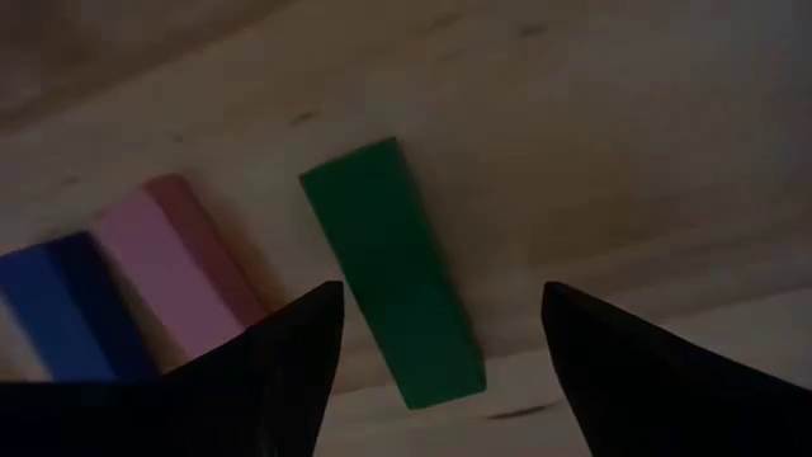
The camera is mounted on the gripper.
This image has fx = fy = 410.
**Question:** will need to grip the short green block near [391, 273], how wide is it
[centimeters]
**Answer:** 2.6 cm

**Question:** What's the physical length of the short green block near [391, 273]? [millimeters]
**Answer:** 77 mm

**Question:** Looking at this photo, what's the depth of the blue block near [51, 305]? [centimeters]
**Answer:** 12.8 cm

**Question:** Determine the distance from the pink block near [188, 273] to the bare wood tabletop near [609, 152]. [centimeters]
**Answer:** 12.5 cm

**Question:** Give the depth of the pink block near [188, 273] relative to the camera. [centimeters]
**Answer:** 12.4 cm

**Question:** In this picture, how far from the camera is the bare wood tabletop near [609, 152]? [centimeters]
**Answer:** 10.7 cm

